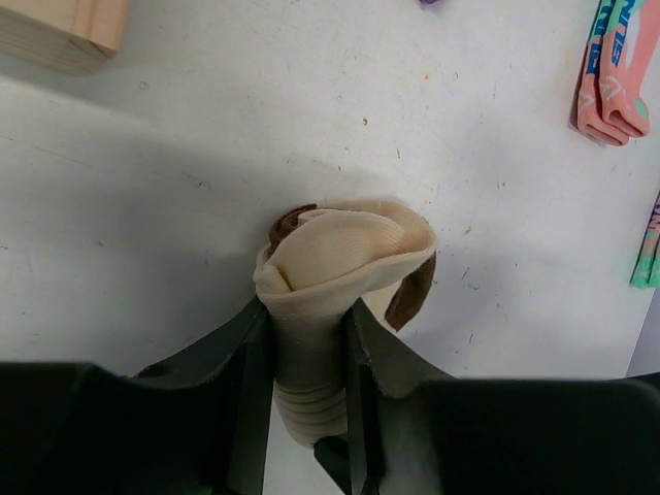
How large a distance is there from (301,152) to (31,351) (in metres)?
0.108

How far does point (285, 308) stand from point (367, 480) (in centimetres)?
5.2

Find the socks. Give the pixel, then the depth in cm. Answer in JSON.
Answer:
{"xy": [345, 242], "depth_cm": 11.6}

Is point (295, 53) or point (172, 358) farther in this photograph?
point (295, 53)

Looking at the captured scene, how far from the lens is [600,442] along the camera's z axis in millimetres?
30

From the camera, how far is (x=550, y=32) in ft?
0.795

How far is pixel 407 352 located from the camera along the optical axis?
0.291 ft

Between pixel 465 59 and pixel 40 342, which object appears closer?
pixel 40 342

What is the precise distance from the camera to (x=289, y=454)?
0.189 metres

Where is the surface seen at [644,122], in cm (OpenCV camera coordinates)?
(23.2, -9.4, 29.4)

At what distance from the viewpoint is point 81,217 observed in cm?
11.5

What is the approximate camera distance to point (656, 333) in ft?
1.918

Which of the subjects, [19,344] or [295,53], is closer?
[19,344]

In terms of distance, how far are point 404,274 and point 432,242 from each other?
0.046 feet

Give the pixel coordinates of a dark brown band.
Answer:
(413, 299)

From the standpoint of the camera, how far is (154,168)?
124 mm

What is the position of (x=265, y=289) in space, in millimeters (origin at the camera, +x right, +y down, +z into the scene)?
(-18, 11, 118)

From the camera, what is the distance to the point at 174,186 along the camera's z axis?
0.423 ft

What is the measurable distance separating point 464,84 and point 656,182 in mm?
382
